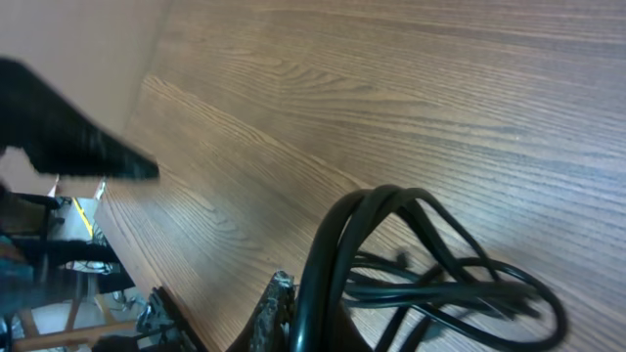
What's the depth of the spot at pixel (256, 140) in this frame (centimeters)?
Its depth is about 53.8 centimeters.

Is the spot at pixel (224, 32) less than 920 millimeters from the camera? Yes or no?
yes

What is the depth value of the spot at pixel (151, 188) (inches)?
It's about 28.3 inches away.

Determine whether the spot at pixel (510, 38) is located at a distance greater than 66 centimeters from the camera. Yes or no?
no

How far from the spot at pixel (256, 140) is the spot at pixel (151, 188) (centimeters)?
Around 33.8 centimeters.

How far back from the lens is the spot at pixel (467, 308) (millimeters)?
Close to 311 millimeters.

